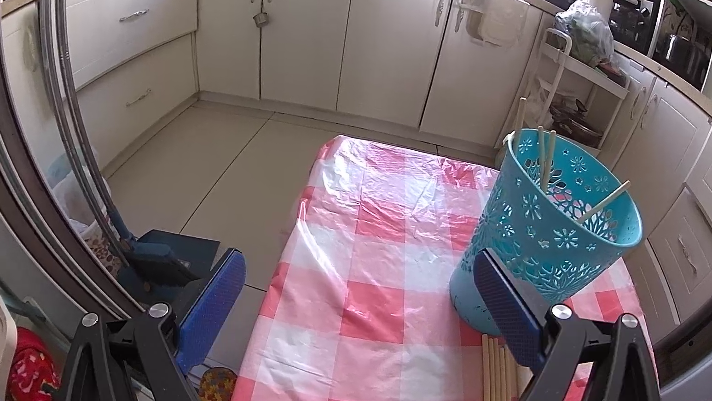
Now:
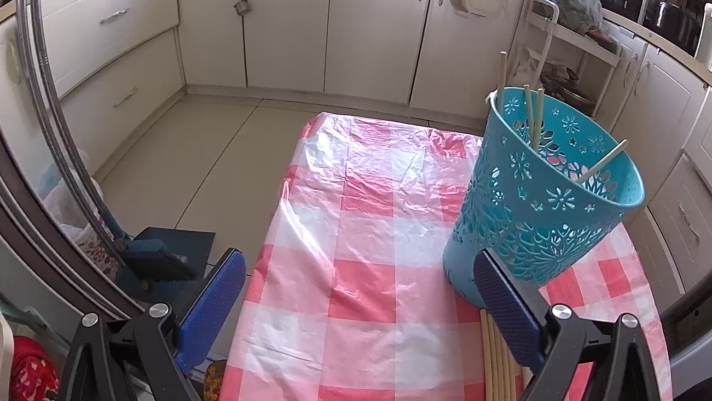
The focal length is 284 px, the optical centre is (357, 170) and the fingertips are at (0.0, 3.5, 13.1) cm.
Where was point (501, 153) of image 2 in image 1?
[515, 193]
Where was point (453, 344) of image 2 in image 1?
[455, 366]
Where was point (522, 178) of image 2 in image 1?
[532, 218]
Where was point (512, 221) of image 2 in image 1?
[520, 255]
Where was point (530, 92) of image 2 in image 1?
[543, 133]
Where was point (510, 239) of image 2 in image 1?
[516, 272]
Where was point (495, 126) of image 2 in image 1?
[511, 168]
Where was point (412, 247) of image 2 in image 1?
[422, 273]
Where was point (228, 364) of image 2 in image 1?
[241, 375]
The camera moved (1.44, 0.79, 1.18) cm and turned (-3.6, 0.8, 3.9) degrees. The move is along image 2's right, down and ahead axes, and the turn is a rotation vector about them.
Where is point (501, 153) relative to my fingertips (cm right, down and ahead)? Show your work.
Same point in image 1: (515, 193)
Lens distortion: too large to triangulate
Estimated depth ≈ 14.9 cm
Right of the camera ≈ 8.3 cm
Down from the camera ≈ -1.0 cm
Offset = (right, down, depth) − fingertips = (8.3, -1.0, 14.9) − (0.0, 3.5, 13.1) = (8.3, -4.5, 1.8) cm
Would the fingertips close on that exact spot? no
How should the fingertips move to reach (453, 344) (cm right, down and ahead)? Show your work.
Same point in image 1: (455, 366)
Lens distortion: too large to triangulate
Estimated depth ≈ 19.0 cm
Right of the camera ≈ 7.8 cm
Down from the camera ≈ 14.1 cm
Offset = (right, down, depth) − fingertips = (7.8, 14.1, 19.0) − (0.0, 3.5, 13.1) = (7.8, 10.6, 5.9) cm
Would the fingertips close on that exact spot? no
